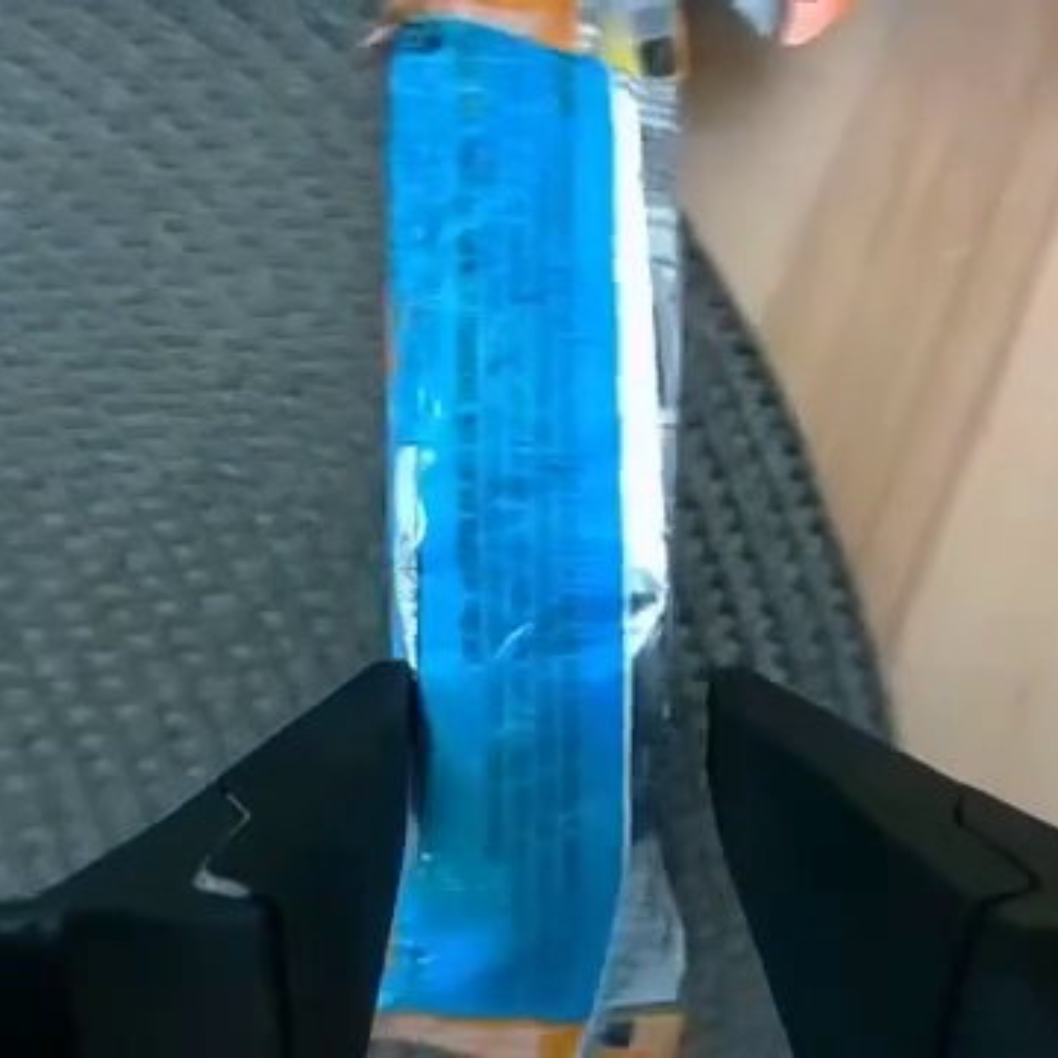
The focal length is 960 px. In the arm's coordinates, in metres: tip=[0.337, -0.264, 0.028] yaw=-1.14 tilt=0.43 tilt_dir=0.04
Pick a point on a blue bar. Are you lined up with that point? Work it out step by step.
Blue bar: pixel (518, 504)
Spot straight below the gripper: (561, 702)
Error right in the image ≈ -0.007 m
Error up in the image ≈ 0.022 m
Image right, in the arm's axes = (cos(yaw), sin(yaw)) = (cos(-1.14), sin(-1.14)) = (0.418, -0.909)
Image up, in the arm's axes = (-sin(yaw), cos(yaw)) = (0.909, 0.418)
Move = error right × image right + error up × image up = -0.007 × (0.418, -0.909) + 0.022 × (0.909, 0.418) = (0.017, 0.016) m
Target = tip + move = (0.337, -0.264) + (0.017, 0.016) = (0.354, -0.248) m
Length of the move = √(0.017² + 0.016²) = 0.023 m
Lined up (within 0.02 m)? 0.023 ≥ 0.02, so no
